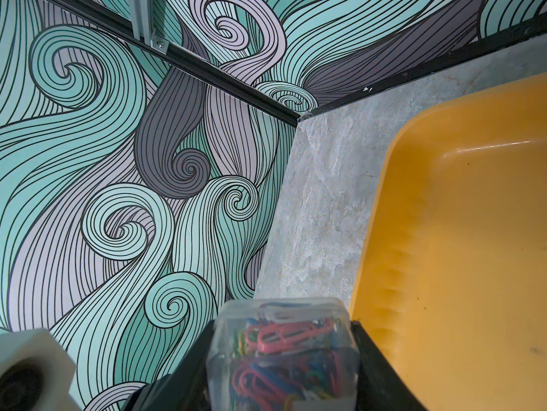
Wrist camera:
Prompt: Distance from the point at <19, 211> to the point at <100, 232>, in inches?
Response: around 5.3 in

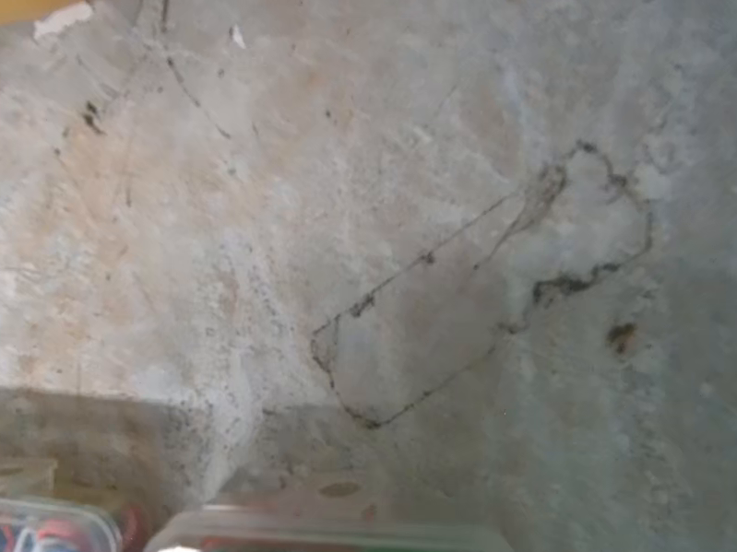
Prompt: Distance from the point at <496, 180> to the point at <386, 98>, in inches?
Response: around 0.9 in

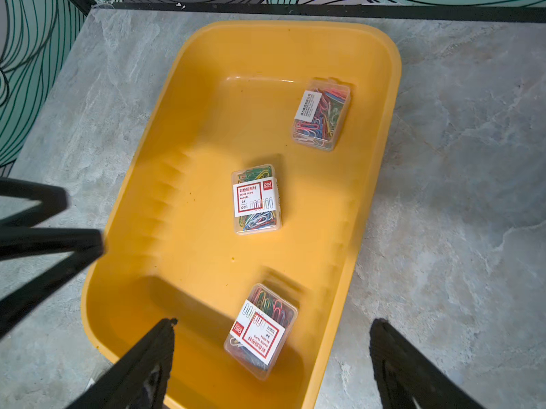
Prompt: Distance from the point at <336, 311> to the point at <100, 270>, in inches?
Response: around 9.9 in

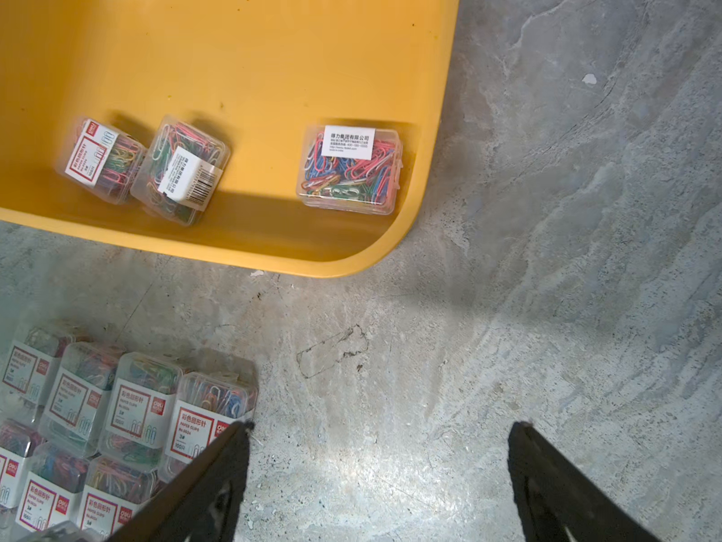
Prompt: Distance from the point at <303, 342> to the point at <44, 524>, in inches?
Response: around 8.7 in

